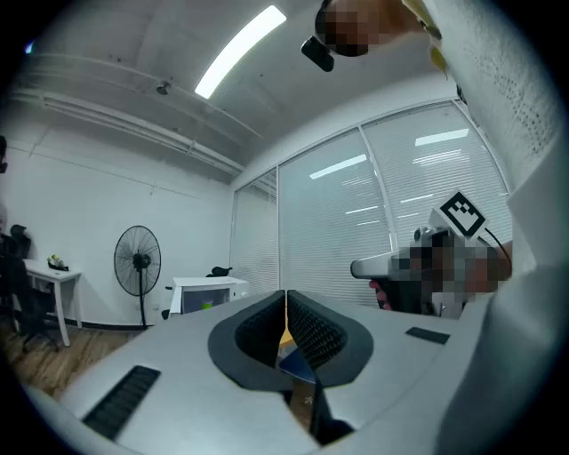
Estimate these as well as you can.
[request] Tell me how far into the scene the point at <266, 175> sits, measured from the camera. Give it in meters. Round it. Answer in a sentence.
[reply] It's 2.1 meters away.
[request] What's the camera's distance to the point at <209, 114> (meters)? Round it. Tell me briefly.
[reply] Roughly 2.0 meters from the viewpoint.
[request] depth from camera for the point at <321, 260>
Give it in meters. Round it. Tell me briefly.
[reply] Close to 1.3 meters.
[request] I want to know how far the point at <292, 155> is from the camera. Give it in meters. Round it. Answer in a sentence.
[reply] It's about 1.8 meters away.
